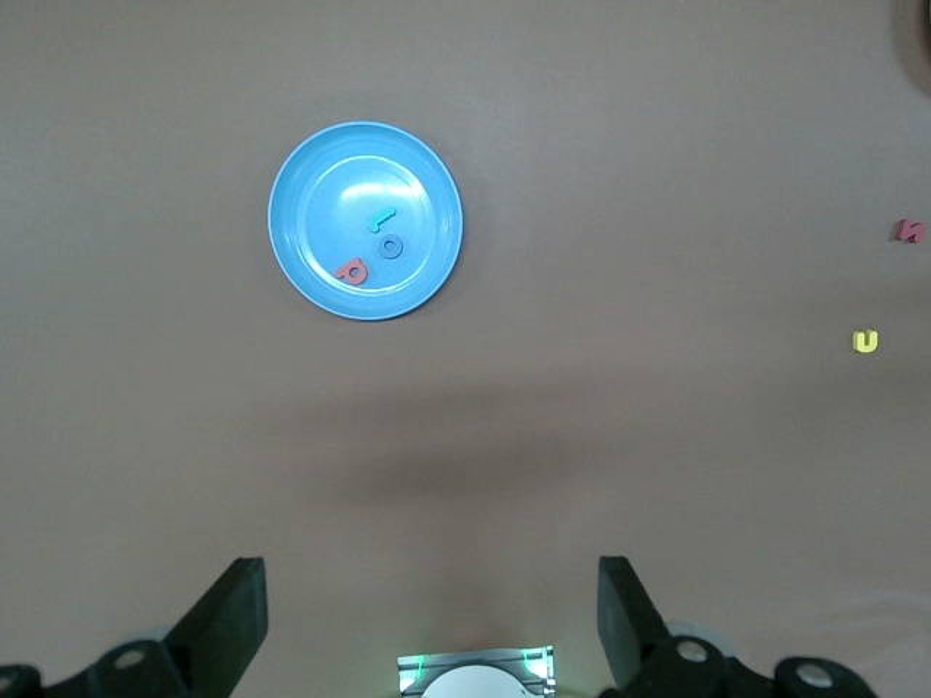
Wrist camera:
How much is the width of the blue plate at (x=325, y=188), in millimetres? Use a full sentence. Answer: The physical width of the blue plate at (x=325, y=188) comes out to 198 mm.
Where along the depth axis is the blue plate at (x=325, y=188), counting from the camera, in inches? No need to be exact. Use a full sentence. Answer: The blue plate at (x=325, y=188) is at a depth of 23 in.
